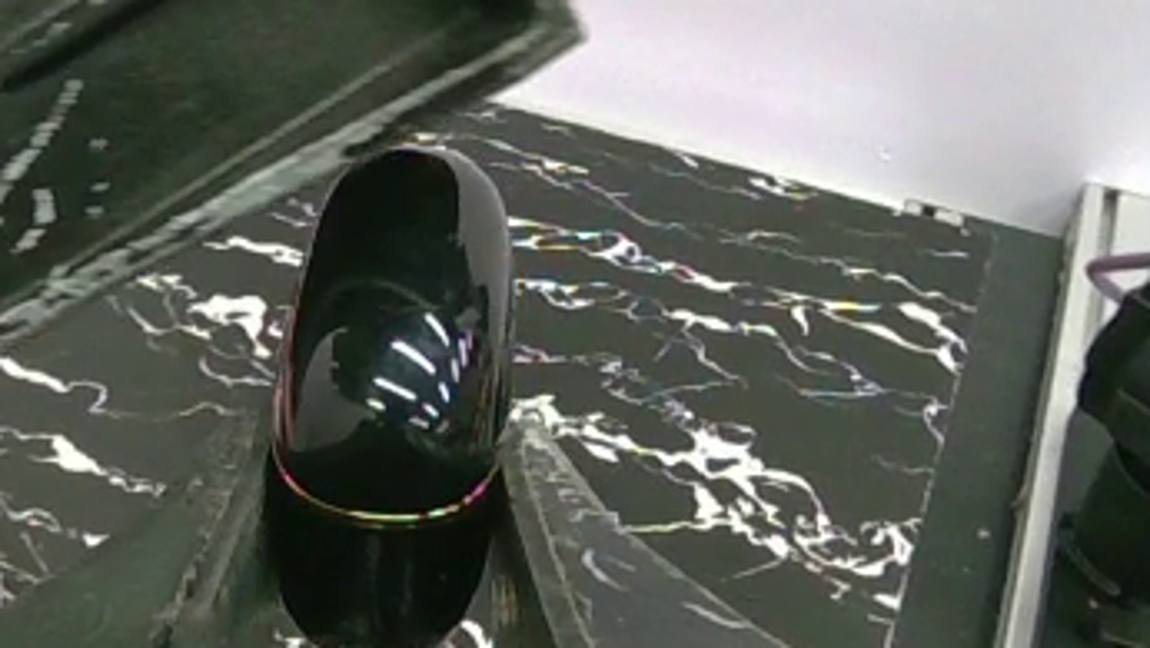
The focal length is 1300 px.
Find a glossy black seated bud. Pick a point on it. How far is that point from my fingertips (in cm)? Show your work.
Where the fingertips would meet: at (380, 450), depth ≈ 14.9 cm
Glossy black seated bud: at (397, 360), depth ≈ 12.3 cm
Ahead = object depth - fingertip depth = 12.3 - 14.9 = -2.6 cm
Right of the fingertips ≈ 0.2 cm
Down from the fingertips ≈ -1.2 cm
Straight-line distance = √(ahead² + right² + down²) = √((-2.6)² + 0.2² + (-1.2)²) = 2.9 cm
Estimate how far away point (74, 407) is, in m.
0.624
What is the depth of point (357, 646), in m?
0.132
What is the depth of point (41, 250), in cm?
12.6
